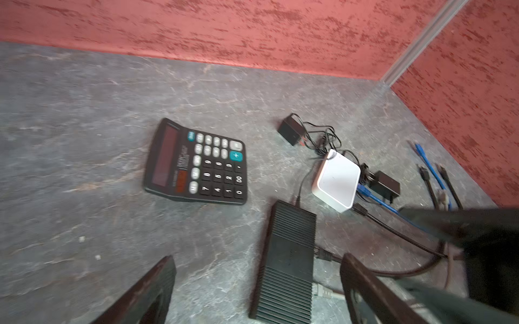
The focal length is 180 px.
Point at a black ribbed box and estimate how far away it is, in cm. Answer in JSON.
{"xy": [282, 301], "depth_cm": 21.2}
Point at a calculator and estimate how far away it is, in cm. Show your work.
Position in the image: (195, 164)
Edge pixels: (149, 153), (246, 182)
Span in the image = √((246 - 149)² + (182 - 153)²) = 101 px
Actual span ≈ 14.5 cm
Distance from the camera = focal length × actual span / span in the image = 180 × 14.5 / 101 = 25.8 cm
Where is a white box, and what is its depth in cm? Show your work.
Position in the image: (334, 186)
Edge pixels: (318, 170), (355, 192)
Span in the image = √((355 - 318)² + (192 - 170)²) = 43 px
Actual span ≈ 7.5 cm
Distance from the camera = focal length × actual span / span in the image = 180 × 7.5 / 43 = 31.4 cm
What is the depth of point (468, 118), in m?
0.562
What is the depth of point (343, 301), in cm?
25.5
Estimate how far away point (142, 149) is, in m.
0.293
